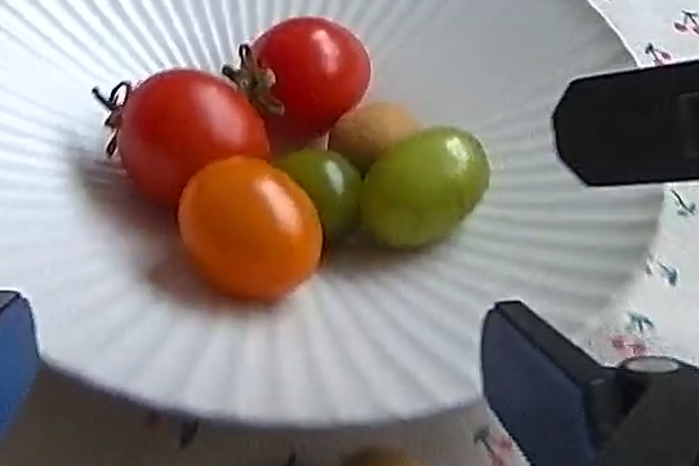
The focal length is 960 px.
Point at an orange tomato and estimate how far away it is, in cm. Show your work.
Pixel: (248, 229)
Opposite edges: (201, 168), (294, 289)
Size in pixels = √((294 − 201)² + (289 − 168)²) = 153 px
Actual size ≈ 3.5 cm
Distance from the camera = focal length × actual size ÷ size in pixels = 960 × 3.5 ÷ 153 = 22.0 cm
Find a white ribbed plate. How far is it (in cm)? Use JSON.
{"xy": [54, 35], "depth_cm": 28.5}
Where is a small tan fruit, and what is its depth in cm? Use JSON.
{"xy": [372, 133], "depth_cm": 25.9}
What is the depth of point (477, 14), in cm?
30.2
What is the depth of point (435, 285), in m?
0.231
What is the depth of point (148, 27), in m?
0.302
